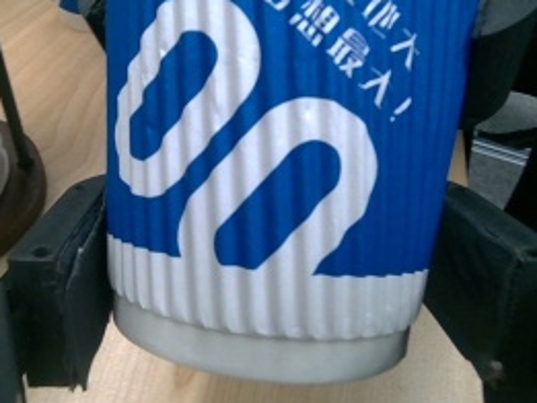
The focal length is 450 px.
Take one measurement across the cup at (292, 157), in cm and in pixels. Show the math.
True size ≈ 5.1 cm
Opposite edges: (108, 157), (449, 157)
Apparent size = 449 - 108 = 341 px
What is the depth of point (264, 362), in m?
0.062
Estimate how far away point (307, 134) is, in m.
0.057
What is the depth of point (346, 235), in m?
0.060
